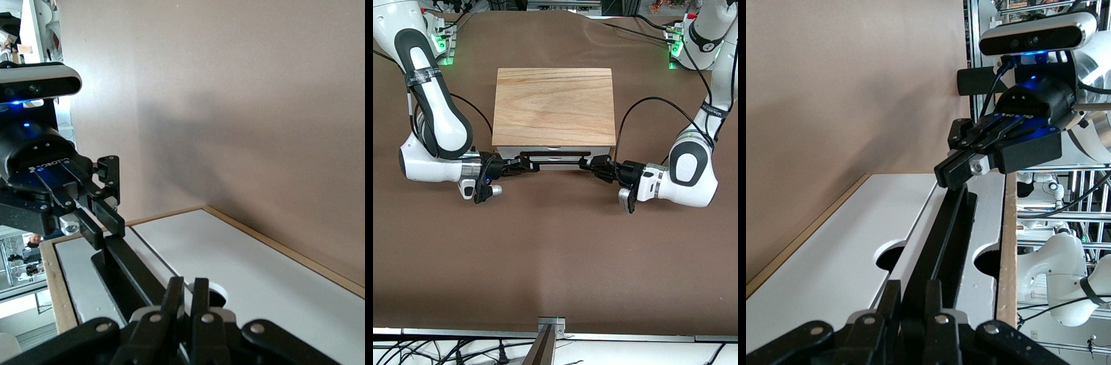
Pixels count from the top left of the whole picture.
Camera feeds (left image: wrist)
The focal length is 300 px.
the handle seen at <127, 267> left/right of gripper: left
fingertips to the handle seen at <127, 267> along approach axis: 1.8in
